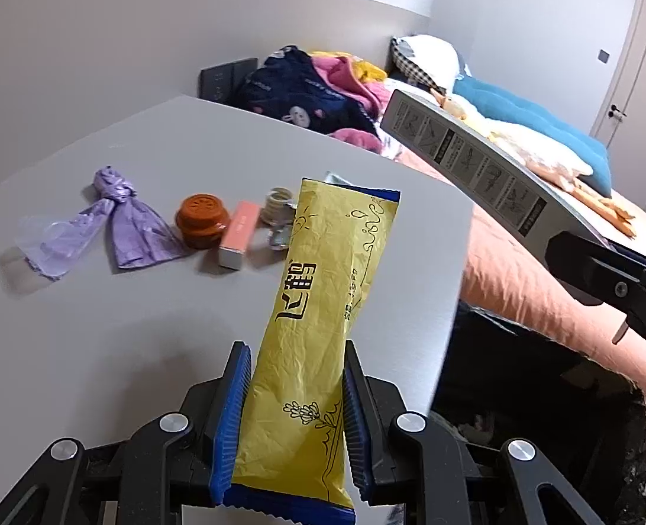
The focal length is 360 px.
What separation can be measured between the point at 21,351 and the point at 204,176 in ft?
0.851

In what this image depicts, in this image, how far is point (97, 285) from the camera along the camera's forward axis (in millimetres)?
240

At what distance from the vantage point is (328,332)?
11.2 cm

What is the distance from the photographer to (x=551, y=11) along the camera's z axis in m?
1.901

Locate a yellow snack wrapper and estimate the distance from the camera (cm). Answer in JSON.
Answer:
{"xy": [322, 311], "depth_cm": 11.7}

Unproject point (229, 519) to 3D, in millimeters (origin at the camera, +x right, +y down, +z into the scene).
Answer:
(-46, 134, 151)

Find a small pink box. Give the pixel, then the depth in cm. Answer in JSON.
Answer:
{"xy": [239, 234], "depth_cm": 28.4}

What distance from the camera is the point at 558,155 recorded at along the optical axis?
1.378 m

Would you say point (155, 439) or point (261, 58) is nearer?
point (155, 439)

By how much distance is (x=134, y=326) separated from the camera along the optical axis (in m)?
0.223

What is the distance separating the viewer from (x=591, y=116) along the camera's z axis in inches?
87.05

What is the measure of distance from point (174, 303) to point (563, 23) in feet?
10.564

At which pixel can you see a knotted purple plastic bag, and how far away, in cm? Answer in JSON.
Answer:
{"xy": [115, 228], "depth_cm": 27.6}

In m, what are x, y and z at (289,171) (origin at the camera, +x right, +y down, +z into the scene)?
(-0.037, -0.104, 0.408)

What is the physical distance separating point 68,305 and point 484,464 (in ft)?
0.889

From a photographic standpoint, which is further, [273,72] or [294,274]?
[273,72]

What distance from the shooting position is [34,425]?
15.1cm

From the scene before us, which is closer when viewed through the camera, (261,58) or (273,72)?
(273,72)

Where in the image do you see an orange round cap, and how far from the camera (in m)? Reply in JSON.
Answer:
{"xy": [201, 213], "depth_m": 0.275}

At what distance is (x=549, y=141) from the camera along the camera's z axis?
142.6 cm

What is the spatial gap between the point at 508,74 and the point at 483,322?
2.778 metres

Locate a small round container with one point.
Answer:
(277, 199)
